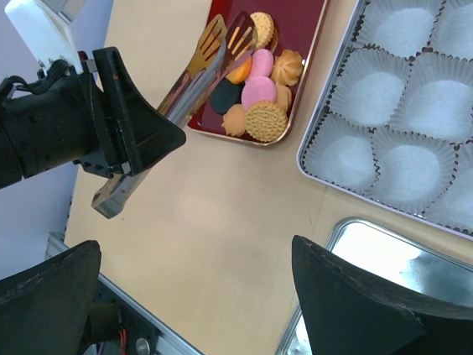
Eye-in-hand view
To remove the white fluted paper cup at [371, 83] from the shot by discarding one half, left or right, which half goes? Right.
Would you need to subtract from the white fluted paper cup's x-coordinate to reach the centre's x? Yes.
